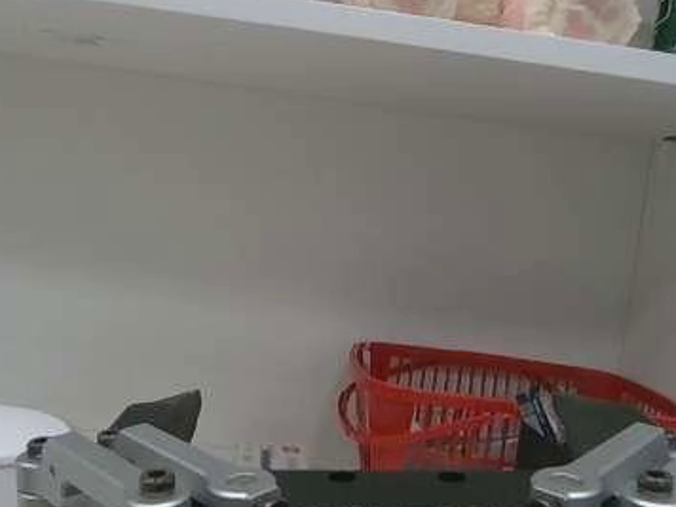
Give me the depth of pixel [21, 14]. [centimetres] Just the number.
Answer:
48.1
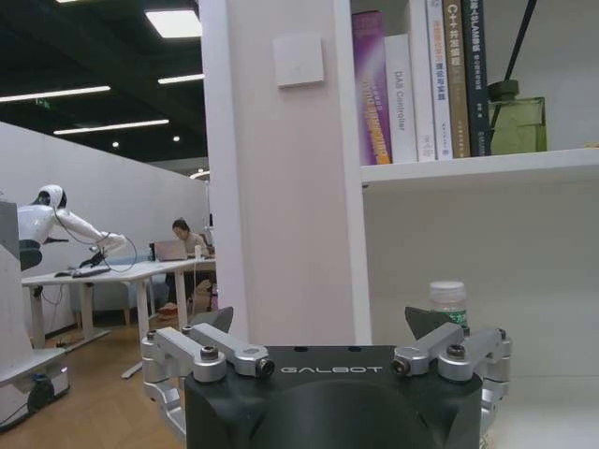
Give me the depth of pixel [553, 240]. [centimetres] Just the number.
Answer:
60.9
